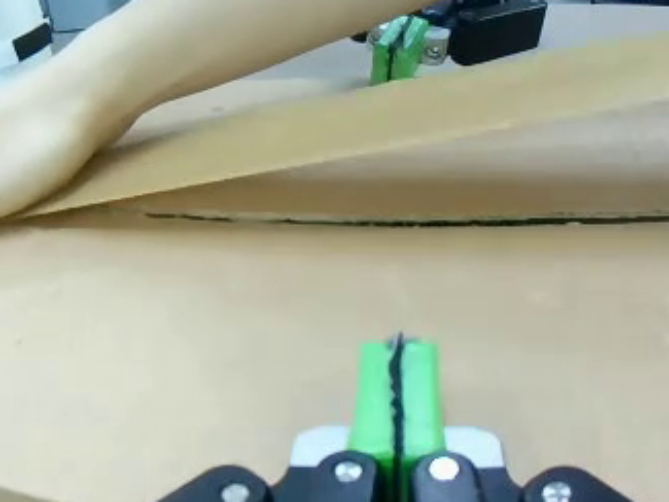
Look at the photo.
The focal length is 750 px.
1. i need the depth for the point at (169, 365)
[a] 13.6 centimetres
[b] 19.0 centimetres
[b]
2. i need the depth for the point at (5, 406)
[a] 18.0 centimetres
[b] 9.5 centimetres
[a]
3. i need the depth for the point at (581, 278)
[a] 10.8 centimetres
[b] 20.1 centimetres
[b]
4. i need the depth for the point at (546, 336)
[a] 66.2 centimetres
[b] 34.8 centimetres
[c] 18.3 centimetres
[c]
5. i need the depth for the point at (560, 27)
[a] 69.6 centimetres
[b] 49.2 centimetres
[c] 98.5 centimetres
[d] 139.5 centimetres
[a]
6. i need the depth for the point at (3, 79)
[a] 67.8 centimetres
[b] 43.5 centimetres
[a]
